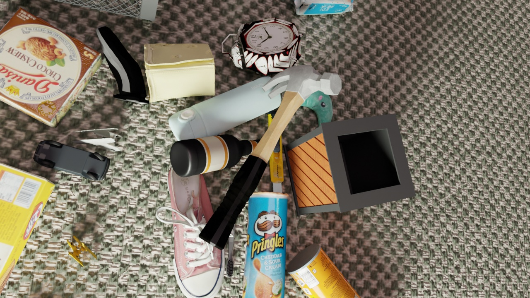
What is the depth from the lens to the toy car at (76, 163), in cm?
61.6
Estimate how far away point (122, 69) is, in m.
0.633
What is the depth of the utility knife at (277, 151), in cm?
73.5
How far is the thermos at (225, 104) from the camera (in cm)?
68.8
